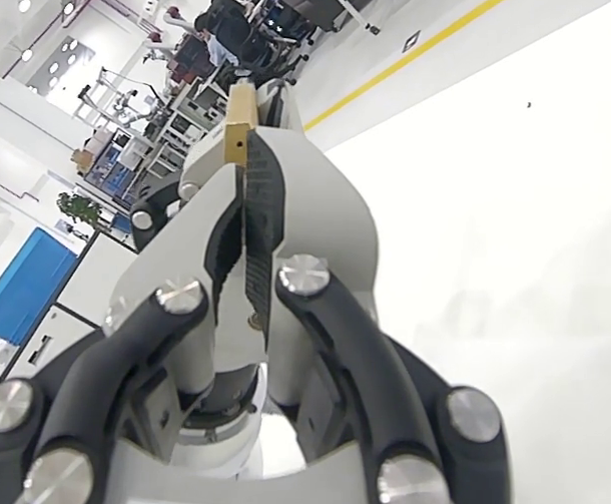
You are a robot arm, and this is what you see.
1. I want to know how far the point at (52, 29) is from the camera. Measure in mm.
Approx. 6462 millimetres
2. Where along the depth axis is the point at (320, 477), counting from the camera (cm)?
Approx. 8.3 centimetres
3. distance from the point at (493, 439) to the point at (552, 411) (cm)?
Approx. 24.0 centimetres
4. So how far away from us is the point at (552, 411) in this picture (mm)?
Approx. 304 millimetres
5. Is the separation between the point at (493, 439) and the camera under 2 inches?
No
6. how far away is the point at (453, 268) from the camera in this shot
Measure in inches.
Approx. 16.6 inches
